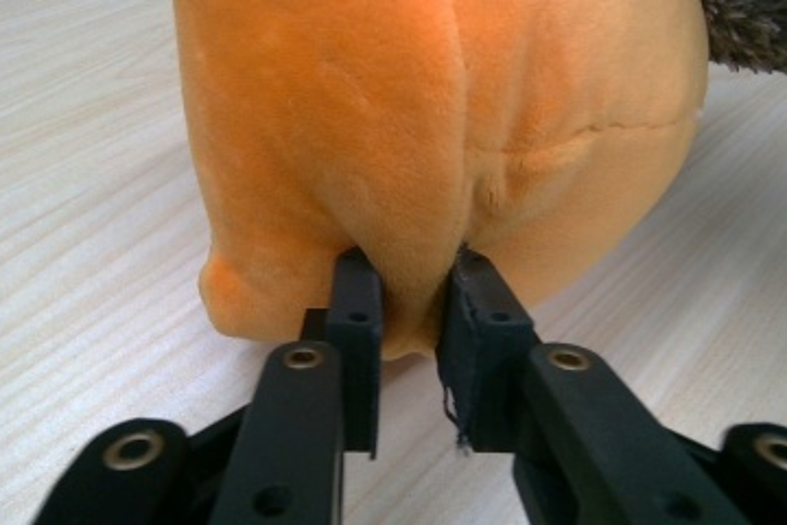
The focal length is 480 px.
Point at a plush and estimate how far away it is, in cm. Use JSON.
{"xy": [416, 125], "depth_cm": 8.7}
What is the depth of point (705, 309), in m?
0.16
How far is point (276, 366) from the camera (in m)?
0.07
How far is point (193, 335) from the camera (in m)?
0.15
